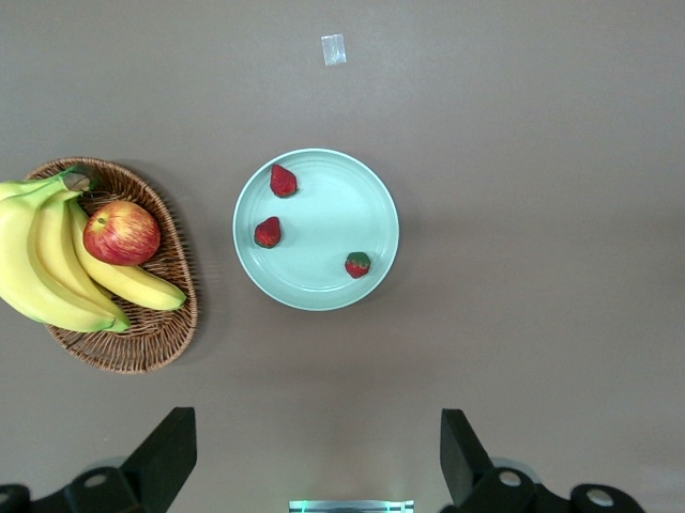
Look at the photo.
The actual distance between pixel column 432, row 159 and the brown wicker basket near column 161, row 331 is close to 412mm.
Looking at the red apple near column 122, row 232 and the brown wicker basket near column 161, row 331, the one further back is the brown wicker basket.
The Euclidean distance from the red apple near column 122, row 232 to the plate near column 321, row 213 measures 223mm.
